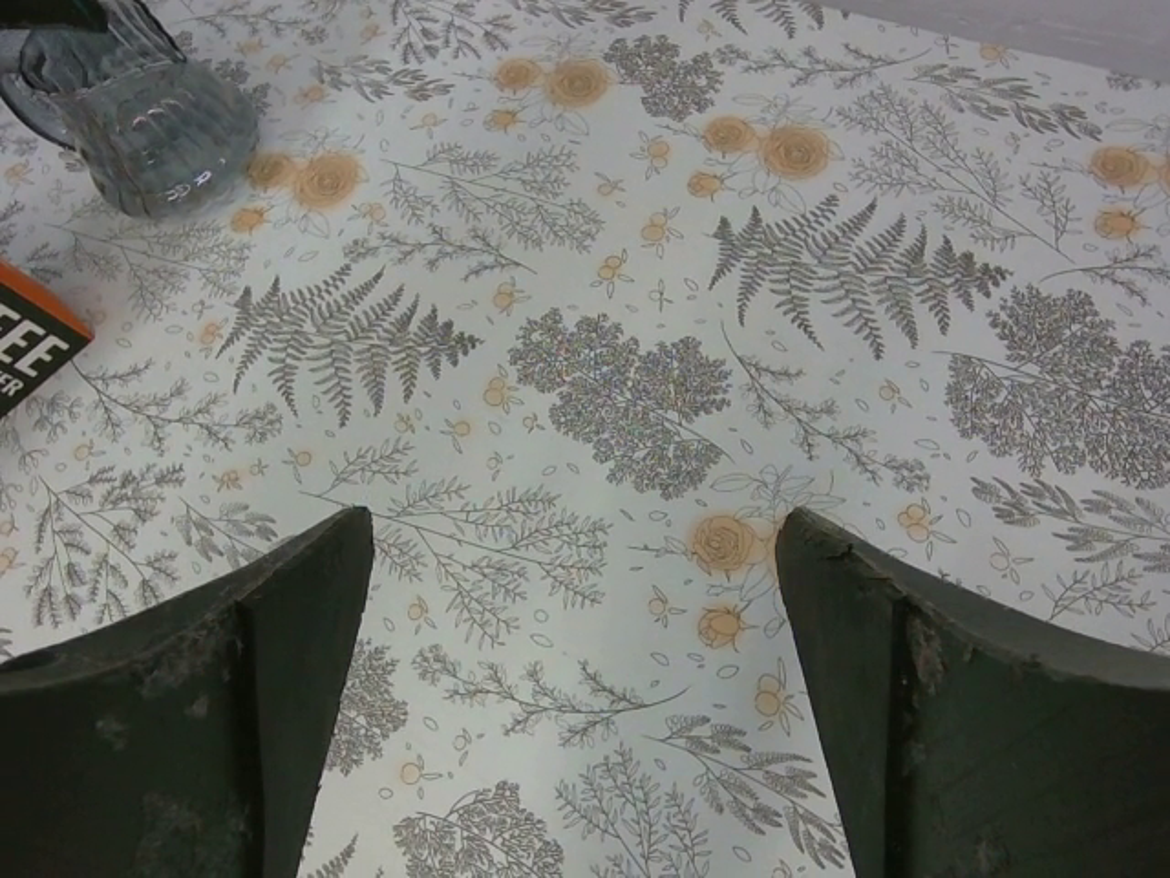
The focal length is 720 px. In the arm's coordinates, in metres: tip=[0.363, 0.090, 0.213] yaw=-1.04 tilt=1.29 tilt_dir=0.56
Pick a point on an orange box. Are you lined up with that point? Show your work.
Orange box: pixel (42, 333)
Going straight down, the gripper lands at: (618, 647)
Error right in the image: about -0.325 m
Error up in the image: about 0.179 m
Image right, in the arm's axes = (cos(yaw), sin(yaw)) = (cos(-1.04), sin(-1.04)) = (0.506, -0.862)
Image up, in the arm's axes = (-sin(yaw), cos(yaw)) = (0.862, 0.506)
Move = error right * image right + error up * image up = -0.325 * (0.506, -0.862) + 0.179 * (0.862, 0.506) = (-0.010, 0.371) m
Goal = tip + move = (0.363, 0.090) + (-0.010, 0.371) = (0.353, 0.461) m
Distance to move = sqrt((-0.010)^2 + 0.371^2) = 0.371 m
Lined up (within 0.02 m)? 0.371 >= 0.02, so no
